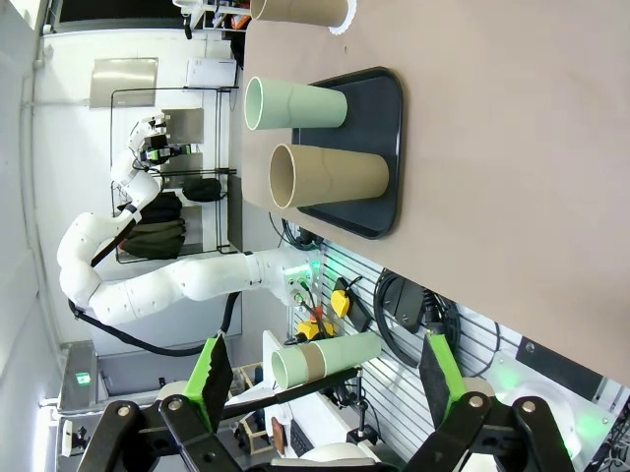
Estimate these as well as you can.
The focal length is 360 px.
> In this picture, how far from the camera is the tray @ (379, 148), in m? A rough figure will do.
It's 0.52m away.
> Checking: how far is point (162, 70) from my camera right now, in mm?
That's 3680mm.
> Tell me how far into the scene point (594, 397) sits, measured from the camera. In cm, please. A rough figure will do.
Roughly 35cm from the viewpoint.
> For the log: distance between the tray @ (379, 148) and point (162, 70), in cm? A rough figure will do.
That's roughly 423cm.
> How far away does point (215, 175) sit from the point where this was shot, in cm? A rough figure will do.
424cm.
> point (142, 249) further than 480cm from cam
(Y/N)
N
